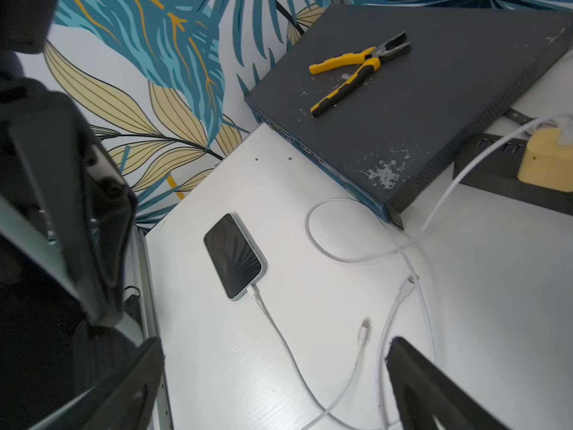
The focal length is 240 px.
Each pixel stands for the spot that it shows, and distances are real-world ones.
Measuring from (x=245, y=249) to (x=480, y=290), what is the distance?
29.9 cm

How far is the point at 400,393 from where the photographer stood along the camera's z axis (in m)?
0.09

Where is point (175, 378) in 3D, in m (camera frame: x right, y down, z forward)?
(-0.166, 0.227, 0.352)

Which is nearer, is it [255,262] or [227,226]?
[255,262]

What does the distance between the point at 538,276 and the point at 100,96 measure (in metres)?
0.69

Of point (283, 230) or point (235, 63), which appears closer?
point (283, 230)

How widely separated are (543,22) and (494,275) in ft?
0.91

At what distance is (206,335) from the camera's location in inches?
14.29

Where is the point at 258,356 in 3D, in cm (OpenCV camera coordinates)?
(-3.8, 17.2, 31.4)

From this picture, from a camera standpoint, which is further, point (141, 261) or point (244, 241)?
point (141, 261)

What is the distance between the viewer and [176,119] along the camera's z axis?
1.770ft

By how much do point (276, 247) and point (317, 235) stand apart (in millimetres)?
68

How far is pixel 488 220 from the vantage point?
0.28 m

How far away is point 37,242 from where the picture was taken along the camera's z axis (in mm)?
81

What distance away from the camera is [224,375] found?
32.2 centimetres

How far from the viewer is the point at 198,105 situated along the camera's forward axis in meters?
0.55

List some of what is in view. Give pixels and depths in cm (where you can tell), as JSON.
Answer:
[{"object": "black phone", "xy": [235, 256], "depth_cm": 39.9}, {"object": "yellow charger", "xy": [564, 159]}, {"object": "white charging cable", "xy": [366, 324]}, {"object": "dark network switch", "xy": [419, 111], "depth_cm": 32.1}]

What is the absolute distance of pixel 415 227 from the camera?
0.31 meters
